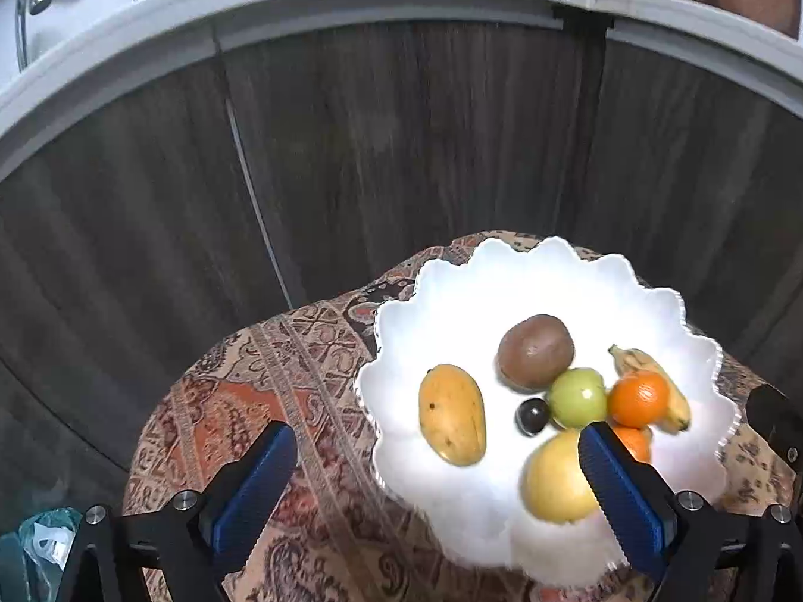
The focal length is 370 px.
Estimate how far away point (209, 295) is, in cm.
34.5
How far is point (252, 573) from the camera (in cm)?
18.8
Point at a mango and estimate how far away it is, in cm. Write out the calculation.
Location: (452, 414)
Edge pixels: (449, 364), (454, 465)
Size in pixels = √((454 - 449)² + (465 - 364)²) = 101 px
True size ≈ 7.2 cm
Depth = focal length × true size / size in pixels = 370 × 7.2 / 101 = 26.4 cm
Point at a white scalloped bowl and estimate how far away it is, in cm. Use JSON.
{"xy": [416, 306], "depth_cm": 29.2}
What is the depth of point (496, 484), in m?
0.24
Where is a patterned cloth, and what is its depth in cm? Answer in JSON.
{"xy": [323, 573], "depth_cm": 19.6}
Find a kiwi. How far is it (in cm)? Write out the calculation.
Location: (534, 351)
Edge pixels: (510, 329), (556, 377)
Size in pixels = √((556 - 510)² + (377 - 329)²) = 66 px
True size ≈ 5.2 cm
Depth = focal length × true size / size in pixels = 370 × 5.2 / 66 = 29.2 cm
